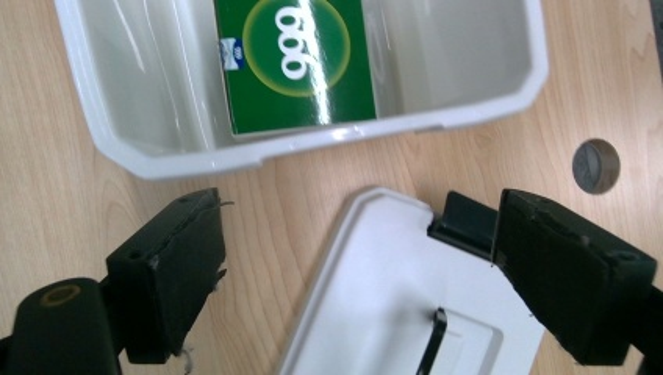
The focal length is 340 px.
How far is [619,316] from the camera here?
6.3 centimetres

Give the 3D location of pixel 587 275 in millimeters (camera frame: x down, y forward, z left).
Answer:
(17, 65, -49)

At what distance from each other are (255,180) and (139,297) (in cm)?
18.6

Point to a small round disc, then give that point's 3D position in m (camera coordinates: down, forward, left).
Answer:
(594, 166), at (-0.018, 0.297, -0.233)

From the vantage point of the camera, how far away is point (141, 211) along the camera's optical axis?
0.234 m

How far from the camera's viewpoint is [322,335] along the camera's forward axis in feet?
0.752

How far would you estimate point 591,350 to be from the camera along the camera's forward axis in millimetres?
66

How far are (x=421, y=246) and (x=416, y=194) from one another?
0.045m

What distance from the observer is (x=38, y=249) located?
223mm

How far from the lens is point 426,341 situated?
24.2cm

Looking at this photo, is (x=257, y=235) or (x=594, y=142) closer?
(x=257, y=235)

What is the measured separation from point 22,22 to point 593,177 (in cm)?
45.0

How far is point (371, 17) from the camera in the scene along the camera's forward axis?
0.843 feet

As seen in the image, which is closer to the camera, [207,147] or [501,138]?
[207,147]

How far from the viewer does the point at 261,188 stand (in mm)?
248

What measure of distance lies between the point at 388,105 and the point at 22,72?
9.79 inches

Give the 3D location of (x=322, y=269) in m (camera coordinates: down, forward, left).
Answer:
(0.058, 0.240, 0.006)

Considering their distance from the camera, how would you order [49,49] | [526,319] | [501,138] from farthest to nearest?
[501,138] > [526,319] > [49,49]
